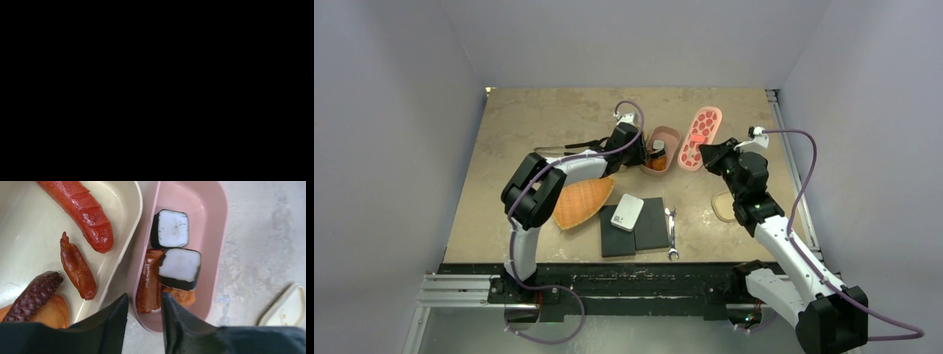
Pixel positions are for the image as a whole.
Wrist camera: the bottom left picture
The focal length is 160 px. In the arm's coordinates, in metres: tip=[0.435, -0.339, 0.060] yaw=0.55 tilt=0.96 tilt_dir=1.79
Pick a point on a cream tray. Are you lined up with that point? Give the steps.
Cream tray: at (126, 202)
Spot straight below the gripper: (141, 292)
Error right in the image ≈ -0.013 m
Error up in the image ≈ 0.099 m
Image right, in the arm's axes = (cos(yaw), sin(yaw)) = (cos(0.55), sin(0.55)) = (0.853, 0.523)
Image up, in the arm's axes = (-sin(yaw), cos(yaw)) = (-0.523, 0.853)
Move = error right * image right + error up * image up = -0.013 * (0.853, 0.523) + 0.099 * (-0.523, 0.853) = (-0.063, 0.078) m
Target = tip + move = (0.435, -0.339) + (-0.063, 0.078) = (0.372, -0.261) m
Length of the move = sqrt((-0.063)^2 + 0.078^2) = 0.100 m
Lined up (within 0.02 m)? 0.100 >= 0.02, so no
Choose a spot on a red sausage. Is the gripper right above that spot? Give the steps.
Red sausage: at (81, 210)
Spot straight below the gripper: (141, 292)
Error right in the image ≈ -0.059 m
Error up in the image ≈ 0.074 m
Image right, in the arm's axes = (cos(yaw), sin(yaw)) = (cos(0.55), sin(0.55)) = (0.853, 0.523)
Image up, in the arm's axes = (-sin(yaw), cos(yaw)) = (-0.523, 0.853)
Move = error right * image right + error up * image up = -0.059 * (0.853, 0.523) + 0.074 * (-0.523, 0.853) = (-0.089, 0.032) m
Target = tip + move = (0.435, -0.339) + (-0.089, 0.032) = (0.346, -0.307) m
Length of the move = sqrt((-0.089)^2 + 0.032^2) = 0.095 m
Lined up (within 0.02 m)? 0.095 >= 0.02, so no
